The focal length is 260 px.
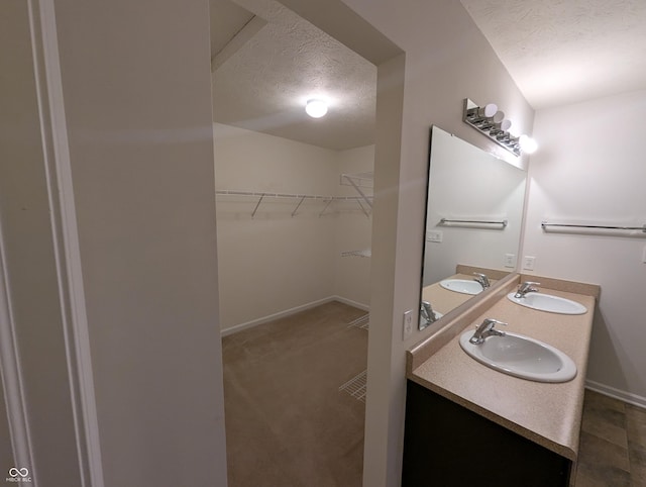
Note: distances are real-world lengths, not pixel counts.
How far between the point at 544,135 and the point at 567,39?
1.16 meters

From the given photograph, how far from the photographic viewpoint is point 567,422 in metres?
0.86

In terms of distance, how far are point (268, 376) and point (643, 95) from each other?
11.8 ft

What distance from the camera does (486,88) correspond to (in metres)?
1.44

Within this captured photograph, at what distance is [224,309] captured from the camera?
2926 mm

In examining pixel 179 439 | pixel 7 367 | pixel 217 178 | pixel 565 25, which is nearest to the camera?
pixel 7 367

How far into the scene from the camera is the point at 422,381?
3.59 ft

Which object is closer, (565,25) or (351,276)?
(565,25)

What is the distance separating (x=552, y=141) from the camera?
7.28ft

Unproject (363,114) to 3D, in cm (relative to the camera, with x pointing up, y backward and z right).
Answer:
(119, -239, 38)

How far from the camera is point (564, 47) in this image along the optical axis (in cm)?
139

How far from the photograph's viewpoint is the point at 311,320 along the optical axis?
3463 mm

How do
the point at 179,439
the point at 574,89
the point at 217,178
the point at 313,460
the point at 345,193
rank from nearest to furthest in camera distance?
the point at 179,439, the point at 313,460, the point at 574,89, the point at 217,178, the point at 345,193

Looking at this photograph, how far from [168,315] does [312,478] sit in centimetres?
157

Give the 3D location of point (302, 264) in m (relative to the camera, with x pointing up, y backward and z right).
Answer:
(-0.30, -3.71, -0.30)

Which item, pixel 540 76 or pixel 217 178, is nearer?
pixel 540 76

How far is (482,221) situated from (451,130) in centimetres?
88

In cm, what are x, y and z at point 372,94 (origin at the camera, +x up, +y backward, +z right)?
(112, -195, 38)

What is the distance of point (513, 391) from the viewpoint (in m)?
1.01

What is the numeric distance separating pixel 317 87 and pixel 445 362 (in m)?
1.87

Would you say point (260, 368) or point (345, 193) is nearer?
point (260, 368)

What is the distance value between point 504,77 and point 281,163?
7.72ft

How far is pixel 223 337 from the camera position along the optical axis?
114 inches
